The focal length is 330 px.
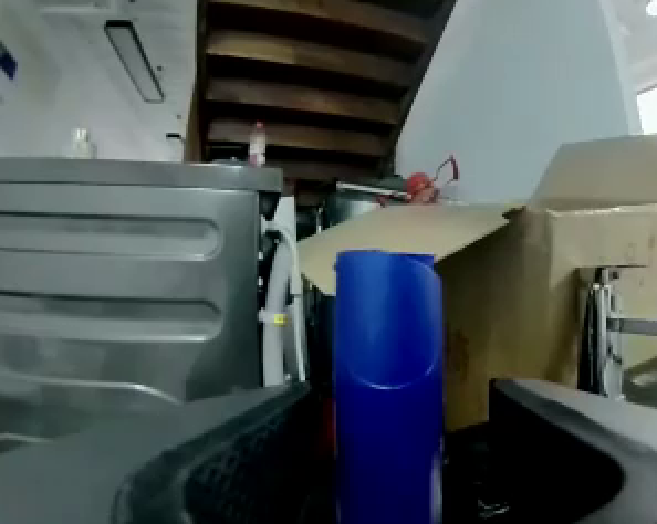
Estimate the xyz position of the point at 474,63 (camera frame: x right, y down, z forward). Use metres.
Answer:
(0.692, -0.985, 1.355)

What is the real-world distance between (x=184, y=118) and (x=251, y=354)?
4.165 meters

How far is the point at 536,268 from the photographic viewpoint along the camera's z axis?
13.84 inches

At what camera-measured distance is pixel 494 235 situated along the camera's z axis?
0.407m

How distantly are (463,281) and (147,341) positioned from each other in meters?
0.429

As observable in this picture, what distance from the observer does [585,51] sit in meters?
0.769

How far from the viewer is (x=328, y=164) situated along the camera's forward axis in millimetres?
2263

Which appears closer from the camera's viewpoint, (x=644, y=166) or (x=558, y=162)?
(x=644, y=166)

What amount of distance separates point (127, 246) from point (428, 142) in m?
1.803

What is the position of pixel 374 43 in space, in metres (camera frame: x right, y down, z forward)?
(0.212, -1.184, 1.566)

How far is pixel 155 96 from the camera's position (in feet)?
9.080

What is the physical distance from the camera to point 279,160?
2.195 metres

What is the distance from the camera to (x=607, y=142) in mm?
736

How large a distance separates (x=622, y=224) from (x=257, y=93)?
1.857 m

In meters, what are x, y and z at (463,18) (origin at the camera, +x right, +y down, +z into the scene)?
(0.670, -1.295, 1.388)

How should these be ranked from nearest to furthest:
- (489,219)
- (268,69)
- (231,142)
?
(489,219) < (268,69) < (231,142)

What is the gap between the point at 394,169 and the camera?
7.505 feet

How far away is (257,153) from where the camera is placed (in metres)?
1.291

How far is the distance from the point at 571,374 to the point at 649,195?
0.564 meters

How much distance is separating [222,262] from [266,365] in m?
0.134

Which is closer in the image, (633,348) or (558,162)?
(633,348)

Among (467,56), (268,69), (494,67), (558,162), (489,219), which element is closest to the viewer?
(489,219)

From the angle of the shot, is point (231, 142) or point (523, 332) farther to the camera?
point (231, 142)
